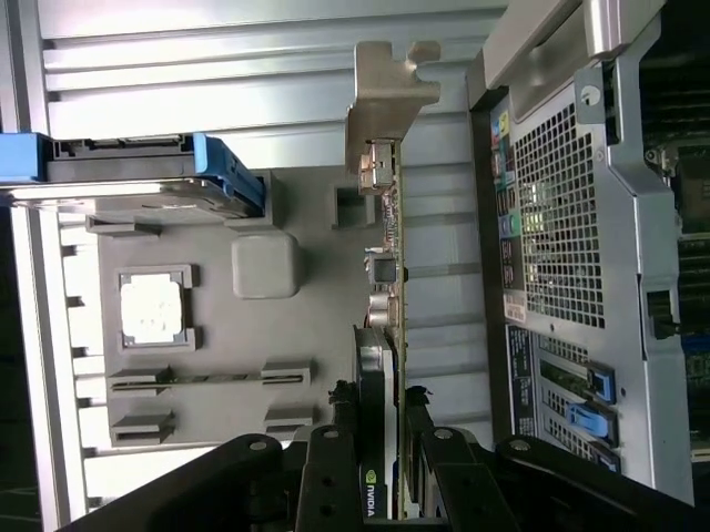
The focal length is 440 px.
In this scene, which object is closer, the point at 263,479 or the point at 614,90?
the point at 263,479

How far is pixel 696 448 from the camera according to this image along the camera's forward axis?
0.323 m

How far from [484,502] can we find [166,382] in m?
0.287

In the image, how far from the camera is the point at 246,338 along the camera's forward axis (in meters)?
0.335

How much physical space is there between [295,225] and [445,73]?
0.545ft

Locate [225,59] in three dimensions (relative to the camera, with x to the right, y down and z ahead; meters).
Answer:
(-0.100, -0.165, 0.337)

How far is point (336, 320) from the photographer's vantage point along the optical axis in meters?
0.338

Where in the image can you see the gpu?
[388,255]

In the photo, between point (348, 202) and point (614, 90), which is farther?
point (348, 202)

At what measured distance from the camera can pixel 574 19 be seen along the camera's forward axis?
0.198m

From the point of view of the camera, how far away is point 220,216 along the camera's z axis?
28.7 centimetres

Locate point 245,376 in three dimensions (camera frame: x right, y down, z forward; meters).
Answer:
(-0.081, 0.079, 0.327)

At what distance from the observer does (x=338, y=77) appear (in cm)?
33.8

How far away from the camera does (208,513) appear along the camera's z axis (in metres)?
0.086

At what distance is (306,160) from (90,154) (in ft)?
0.585

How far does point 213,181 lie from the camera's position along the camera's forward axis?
0.193m

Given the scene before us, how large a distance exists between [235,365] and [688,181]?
0.370m

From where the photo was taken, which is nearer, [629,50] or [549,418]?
[629,50]
